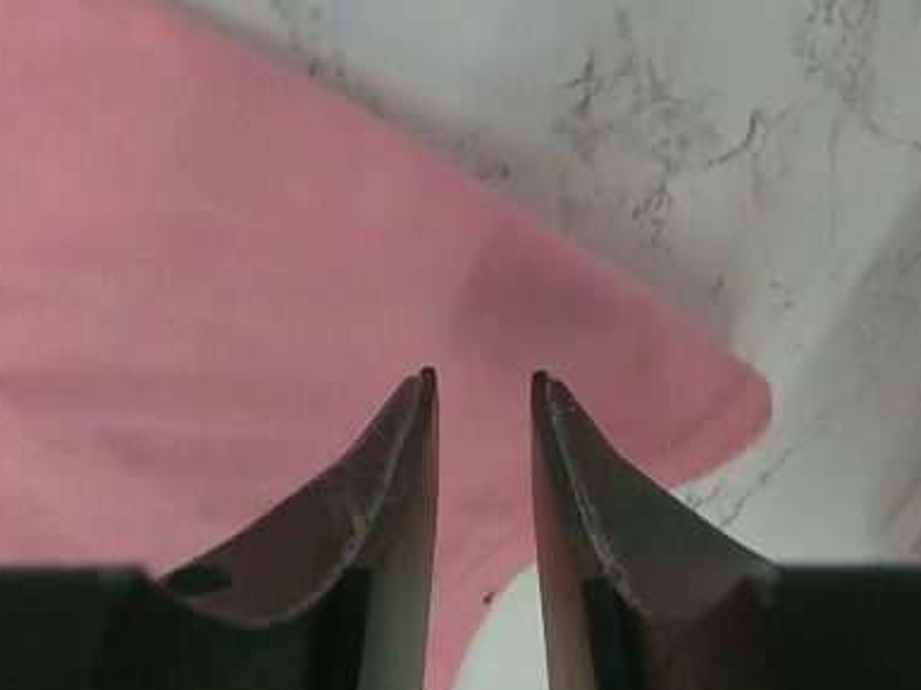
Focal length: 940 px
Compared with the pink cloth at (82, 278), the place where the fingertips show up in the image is lower.
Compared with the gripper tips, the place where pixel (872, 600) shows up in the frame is lower.
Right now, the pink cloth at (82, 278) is 7.5 centimeters from the gripper tips.
